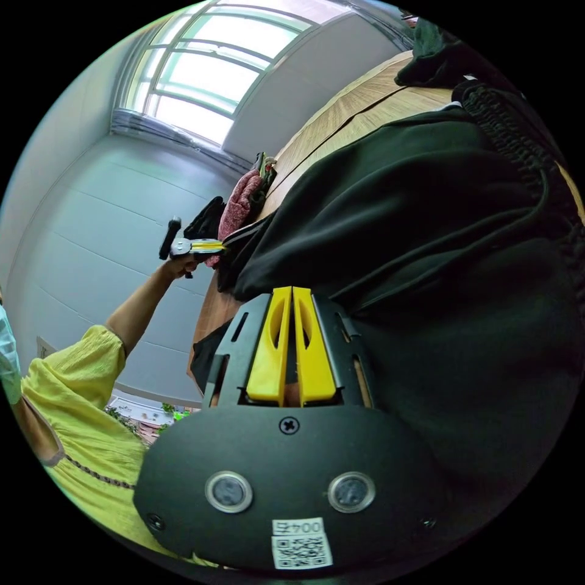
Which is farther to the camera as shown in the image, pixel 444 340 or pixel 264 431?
pixel 444 340

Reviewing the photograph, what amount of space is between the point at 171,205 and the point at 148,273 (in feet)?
3.517

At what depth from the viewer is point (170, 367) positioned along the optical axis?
1677mm

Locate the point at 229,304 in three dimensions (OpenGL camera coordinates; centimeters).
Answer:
(-27.3, -2.7, -69.0)

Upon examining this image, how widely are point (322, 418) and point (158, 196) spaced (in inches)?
119.91

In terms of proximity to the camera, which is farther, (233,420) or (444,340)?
(444,340)

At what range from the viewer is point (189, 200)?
2055 millimetres

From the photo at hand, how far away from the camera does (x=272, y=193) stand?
77.8 centimetres

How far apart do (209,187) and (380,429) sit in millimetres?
3252

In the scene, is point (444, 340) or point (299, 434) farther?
point (444, 340)

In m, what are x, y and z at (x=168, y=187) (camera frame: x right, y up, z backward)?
(-1.918, 1.684, -1.853)

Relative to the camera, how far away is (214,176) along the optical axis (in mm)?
2338

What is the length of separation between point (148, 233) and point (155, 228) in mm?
127

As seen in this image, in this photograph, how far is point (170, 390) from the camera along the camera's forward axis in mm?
1609

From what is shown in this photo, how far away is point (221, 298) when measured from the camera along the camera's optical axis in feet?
2.870

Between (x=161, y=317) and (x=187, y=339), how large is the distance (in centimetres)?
43.2

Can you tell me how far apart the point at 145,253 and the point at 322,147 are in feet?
7.566

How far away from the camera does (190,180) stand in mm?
2080

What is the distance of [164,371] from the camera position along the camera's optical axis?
162.3cm

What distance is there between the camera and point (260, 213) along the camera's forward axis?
815 millimetres

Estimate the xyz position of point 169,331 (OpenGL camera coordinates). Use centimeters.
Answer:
(-151.6, -40.5, -173.3)
